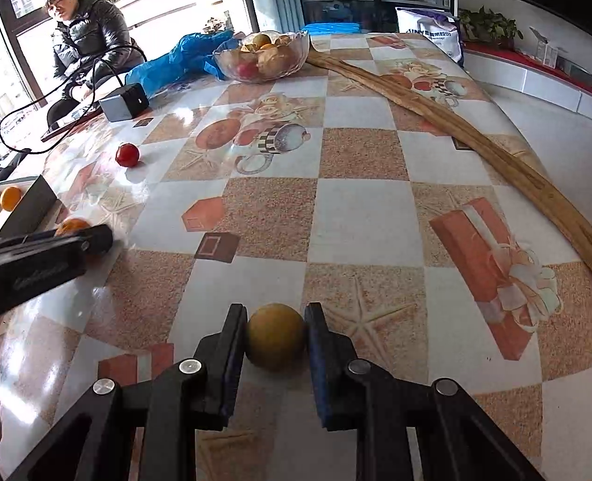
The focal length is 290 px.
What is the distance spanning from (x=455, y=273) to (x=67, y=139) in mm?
538

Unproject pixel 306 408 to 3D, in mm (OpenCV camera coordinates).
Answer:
(5, 69, 105)

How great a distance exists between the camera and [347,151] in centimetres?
20.3

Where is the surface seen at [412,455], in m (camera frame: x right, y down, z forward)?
(0.051, 0.089, 0.089)

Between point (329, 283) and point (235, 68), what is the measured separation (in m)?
0.283

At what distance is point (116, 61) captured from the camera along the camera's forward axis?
962 millimetres

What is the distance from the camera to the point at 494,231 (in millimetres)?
144

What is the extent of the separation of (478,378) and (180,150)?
272 millimetres

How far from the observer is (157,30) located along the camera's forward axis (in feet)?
4.026

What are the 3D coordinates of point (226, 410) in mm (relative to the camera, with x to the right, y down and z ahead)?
(-19, 48, 69)

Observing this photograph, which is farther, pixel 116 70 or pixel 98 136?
pixel 116 70

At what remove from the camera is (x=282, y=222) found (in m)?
0.168

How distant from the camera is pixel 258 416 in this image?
0.340ft

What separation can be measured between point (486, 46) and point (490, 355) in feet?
6.656

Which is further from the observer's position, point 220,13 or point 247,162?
point 220,13

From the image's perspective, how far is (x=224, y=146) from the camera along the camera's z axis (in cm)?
22.9

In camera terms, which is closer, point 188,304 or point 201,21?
point 188,304

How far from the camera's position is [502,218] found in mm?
148

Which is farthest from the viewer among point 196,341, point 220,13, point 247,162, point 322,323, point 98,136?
point 220,13

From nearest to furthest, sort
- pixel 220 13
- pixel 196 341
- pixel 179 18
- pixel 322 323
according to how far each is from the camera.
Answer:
pixel 322 323, pixel 196 341, pixel 220 13, pixel 179 18

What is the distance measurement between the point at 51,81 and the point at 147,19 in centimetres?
67.4

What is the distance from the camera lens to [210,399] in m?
0.068

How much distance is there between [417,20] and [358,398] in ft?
5.369
